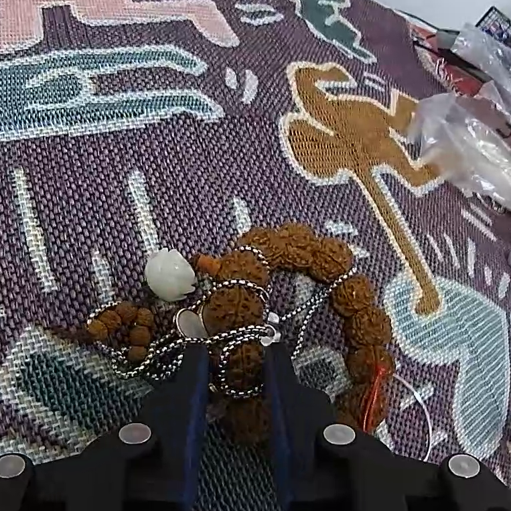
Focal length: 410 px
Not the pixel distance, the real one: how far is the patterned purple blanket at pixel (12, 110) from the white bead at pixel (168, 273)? about 0.108m
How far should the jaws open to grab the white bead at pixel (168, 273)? about 0.016m
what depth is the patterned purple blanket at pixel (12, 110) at about 0.160m
